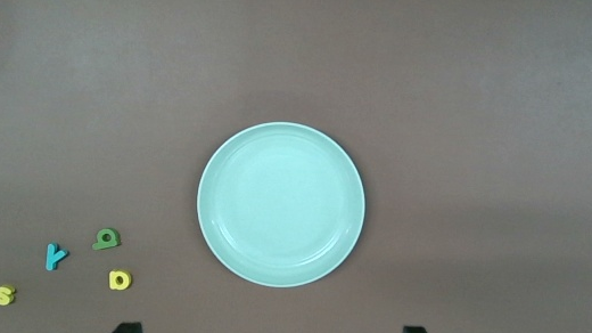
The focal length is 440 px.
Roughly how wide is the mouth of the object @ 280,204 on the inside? About 18.8 centimeters.
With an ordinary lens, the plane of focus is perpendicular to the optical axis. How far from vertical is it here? About 83°.
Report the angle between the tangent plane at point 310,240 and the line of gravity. About 89°.
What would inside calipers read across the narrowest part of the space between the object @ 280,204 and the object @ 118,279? About 11.6 centimeters.
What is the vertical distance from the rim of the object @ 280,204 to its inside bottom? About 1.6 centimeters.
